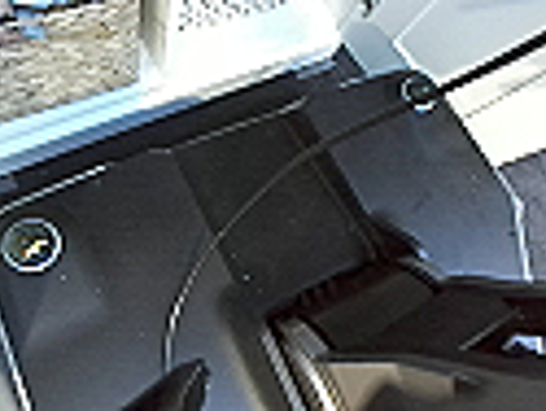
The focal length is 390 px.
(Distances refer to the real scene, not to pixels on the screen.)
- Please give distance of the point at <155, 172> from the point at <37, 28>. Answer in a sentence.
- The distance is about 21.3 centimeters.
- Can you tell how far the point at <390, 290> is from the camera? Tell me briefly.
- About 39.2 centimeters from the camera.
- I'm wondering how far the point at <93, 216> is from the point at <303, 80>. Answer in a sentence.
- I get 60.8 centimeters.
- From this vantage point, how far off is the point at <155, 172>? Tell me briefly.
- Maybe 45.8 centimeters.
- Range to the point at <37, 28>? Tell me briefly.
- Roughly 44.2 centimeters.
